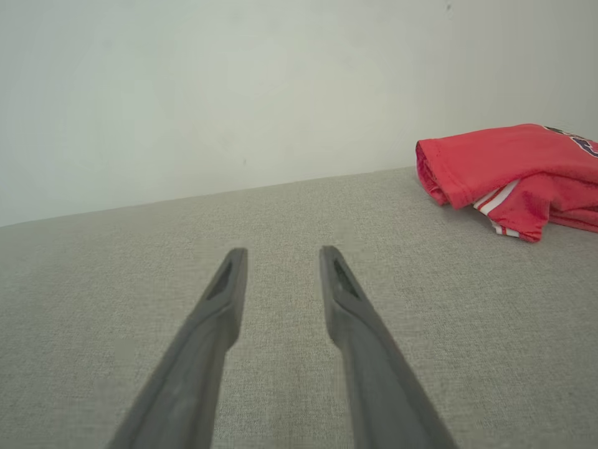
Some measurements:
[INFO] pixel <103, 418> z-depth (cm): 18.2
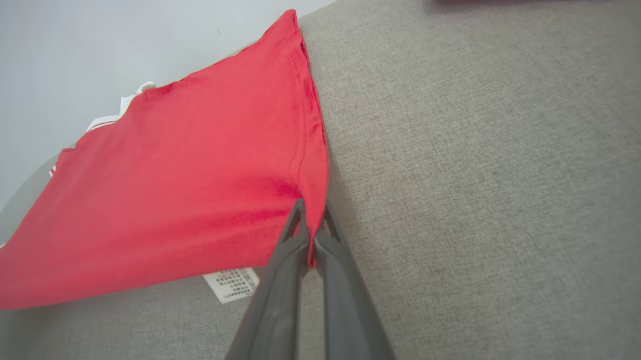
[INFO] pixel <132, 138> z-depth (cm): 27.9
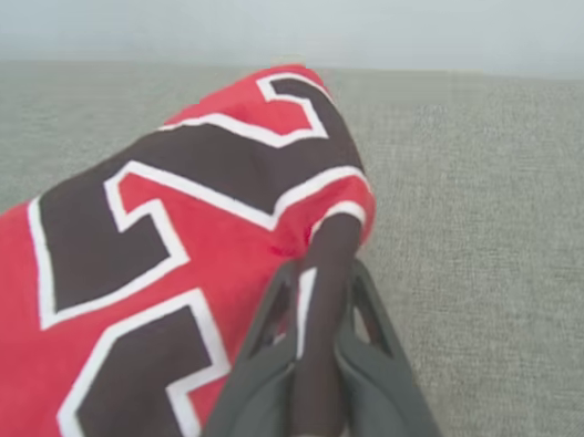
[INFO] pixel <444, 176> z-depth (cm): 23.8
